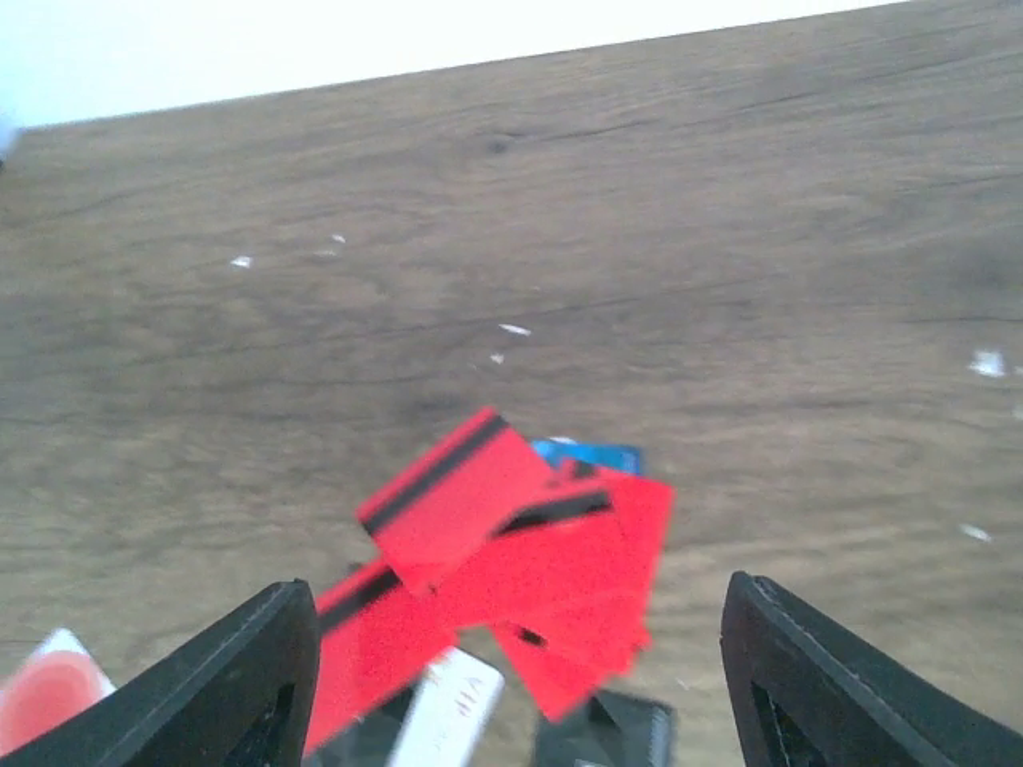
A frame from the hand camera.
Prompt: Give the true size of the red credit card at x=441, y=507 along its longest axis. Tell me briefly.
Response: around 3.4 in

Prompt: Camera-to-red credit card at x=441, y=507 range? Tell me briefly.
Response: Depth: 11.7 in.

